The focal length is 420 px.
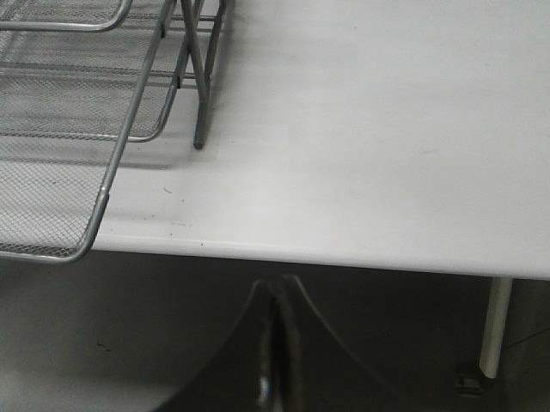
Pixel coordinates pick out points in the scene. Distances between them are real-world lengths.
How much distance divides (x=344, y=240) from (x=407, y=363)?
703 millimetres

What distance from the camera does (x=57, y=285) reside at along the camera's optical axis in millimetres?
1123

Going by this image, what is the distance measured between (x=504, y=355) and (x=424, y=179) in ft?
2.23

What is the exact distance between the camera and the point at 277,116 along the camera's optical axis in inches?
18.77

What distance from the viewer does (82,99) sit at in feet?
1.58

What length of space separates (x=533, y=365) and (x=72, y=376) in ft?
3.33

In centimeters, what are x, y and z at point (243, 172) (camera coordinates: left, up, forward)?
(3.0, 2.5, 44.0)

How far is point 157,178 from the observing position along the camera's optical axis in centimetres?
44.0

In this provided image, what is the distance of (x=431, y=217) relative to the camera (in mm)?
406

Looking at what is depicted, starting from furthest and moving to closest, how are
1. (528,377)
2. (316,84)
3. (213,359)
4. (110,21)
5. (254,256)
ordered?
(528,377) → (316,84) → (254,256) → (110,21) → (213,359)

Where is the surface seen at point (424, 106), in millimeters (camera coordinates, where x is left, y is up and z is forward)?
(-169, 100, 475)

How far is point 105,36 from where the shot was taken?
529 mm

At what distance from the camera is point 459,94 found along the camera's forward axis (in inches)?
18.98

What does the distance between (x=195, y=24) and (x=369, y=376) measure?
41.5 centimetres

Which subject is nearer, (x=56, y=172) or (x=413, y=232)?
(x=413, y=232)

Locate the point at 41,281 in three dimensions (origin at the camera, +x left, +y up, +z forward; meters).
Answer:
(0.610, -0.228, 1.130)

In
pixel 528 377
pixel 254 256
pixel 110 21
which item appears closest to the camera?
pixel 110 21

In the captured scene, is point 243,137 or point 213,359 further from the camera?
point 243,137

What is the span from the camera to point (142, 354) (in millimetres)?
1028

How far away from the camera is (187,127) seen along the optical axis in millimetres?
472

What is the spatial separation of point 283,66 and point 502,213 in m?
0.29

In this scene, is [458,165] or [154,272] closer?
[458,165]
